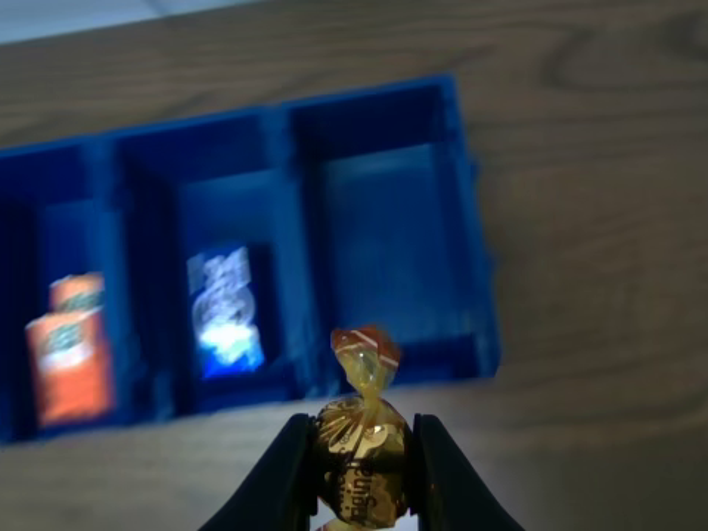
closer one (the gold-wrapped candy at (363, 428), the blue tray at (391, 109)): the gold-wrapped candy
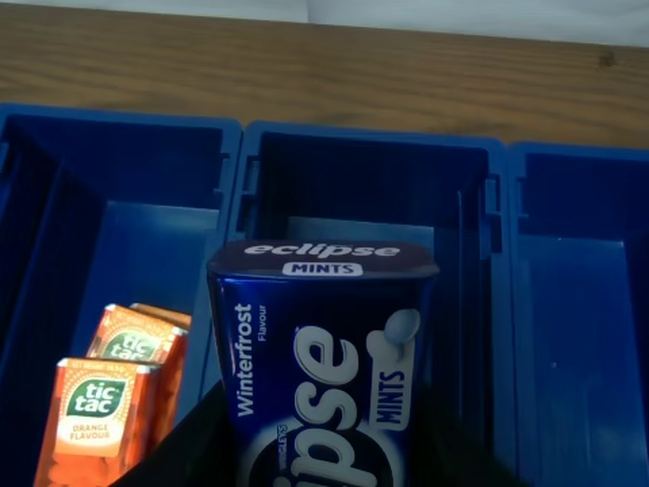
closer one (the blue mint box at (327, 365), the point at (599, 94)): the blue mint box at (327, 365)
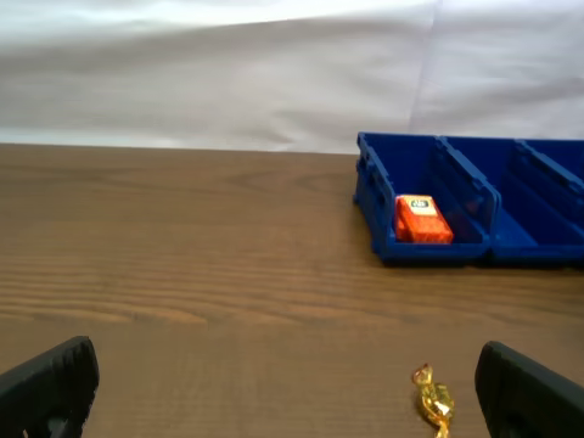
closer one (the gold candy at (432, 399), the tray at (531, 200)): the gold candy
